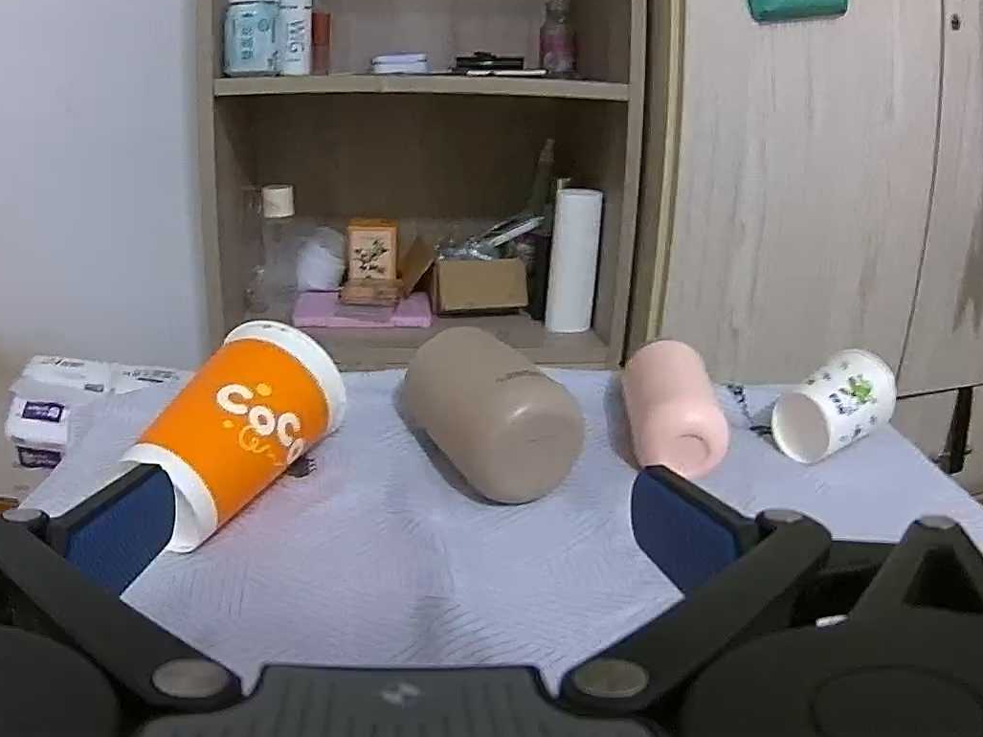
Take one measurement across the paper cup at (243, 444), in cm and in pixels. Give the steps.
Real size ≈ 7.1 cm
Edges: (190, 382), (274, 479)
Apparent size = sqrt((274 - 190)^2 + (479 - 382)^2) = 128 px
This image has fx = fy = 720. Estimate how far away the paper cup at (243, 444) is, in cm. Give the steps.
Distance from the camera = focal length * real size / apparent size = 720 * 7.1 / 128 = 39.9 cm
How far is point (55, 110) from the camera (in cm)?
106.2
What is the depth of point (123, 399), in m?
0.512
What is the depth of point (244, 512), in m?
0.386
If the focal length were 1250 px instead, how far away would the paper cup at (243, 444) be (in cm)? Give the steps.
Distance from the camera = focal length * real size / apparent size = 1250 * 7.1 / 128 = 69.3 cm
